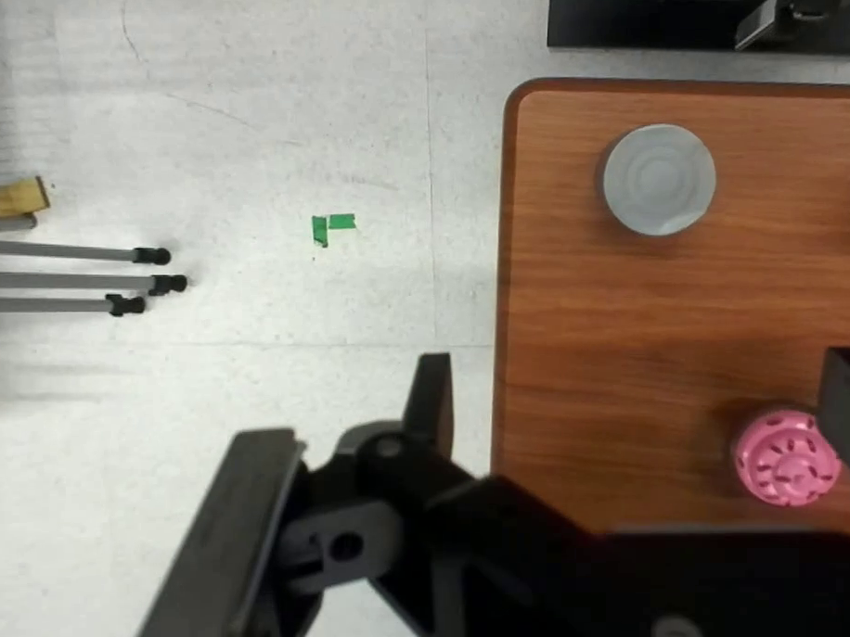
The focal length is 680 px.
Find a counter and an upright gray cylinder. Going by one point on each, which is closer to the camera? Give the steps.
Counter: at (610, 331), depth ≈ 34.1 cm
Upright gray cylinder: at (659, 182), depth ≈ 26.8 cm
Depths: 26.8 < 34.1
Closer to the camera: upright gray cylinder
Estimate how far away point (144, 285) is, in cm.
105.9
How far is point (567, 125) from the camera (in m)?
0.33
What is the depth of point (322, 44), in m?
1.03
